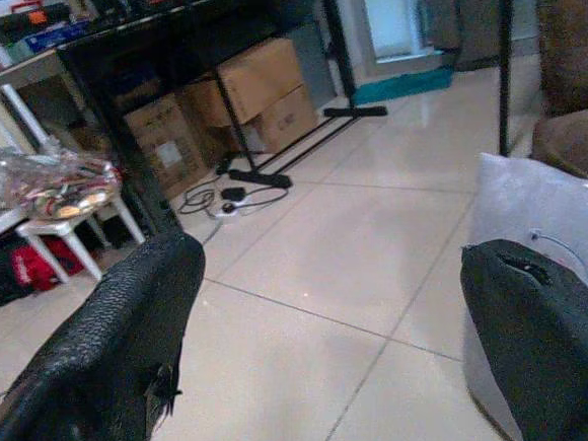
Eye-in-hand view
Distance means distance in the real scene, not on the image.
range the spot at pixel (x=558, y=201) to the spot at pixel (x=341, y=399)	51 centimeters
lens-to-spot at pixel (x=542, y=267) distance	8 centimeters
direct distance the spot at pixel (x=280, y=335)–the spot at pixel (x=182, y=270)	89 centimeters
camera depth of the spot at pixel (x=19, y=186)	124 centimeters
foreground pick, the spot at pixel (x=558, y=201) vs the spot at pixel (x=12, y=50)	the spot at pixel (x=558, y=201)
the spot at pixel (x=341, y=399) distance from lens	76 centimeters
Euclidean distance the spot at pixel (x=19, y=186) to the spot at pixel (x=12, y=50)	59 centimeters
the spot at pixel (x=280, y=335) vs the spot at pixel (x=182, y=270) nearer	the spot at pixel (x=182, y=270)
